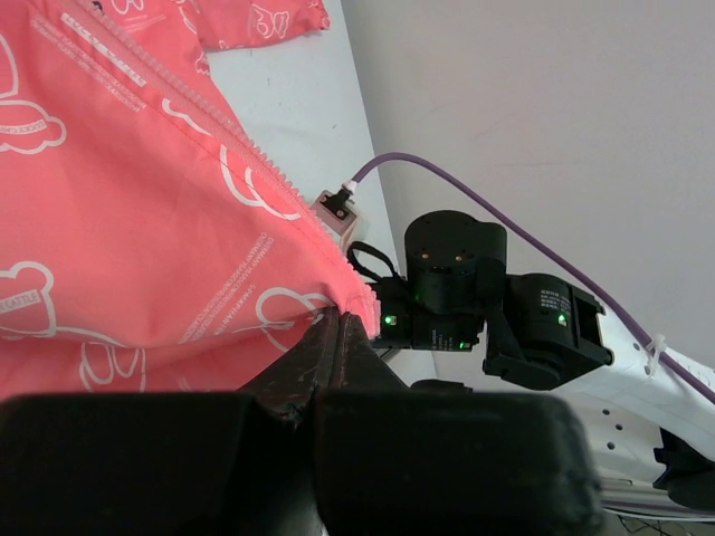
Prompt: Let me know the depth of the spot at pixel (211, 124).
a. 34.1 cm
b. 9.7 cm
c. 14.8 cm
d. 22.4 cm
Response: c. 14.8 cm

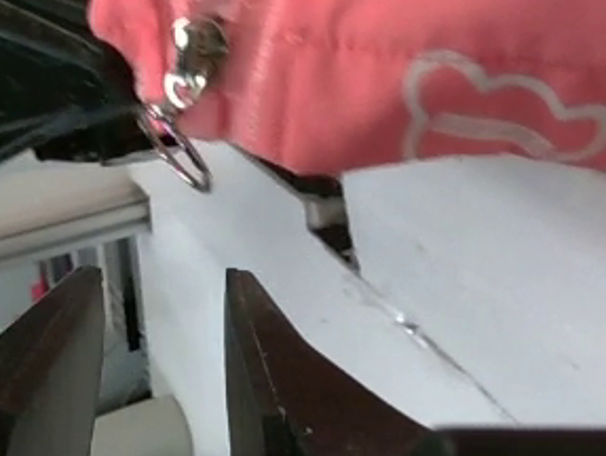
Prompt: Let me know the depth of the spot at pixel (138, 271).
a. 251.8 cm
b. 158.0 cm
c. 99.1 cm
d. 62.2 cm
Response: c. 99.1 cm

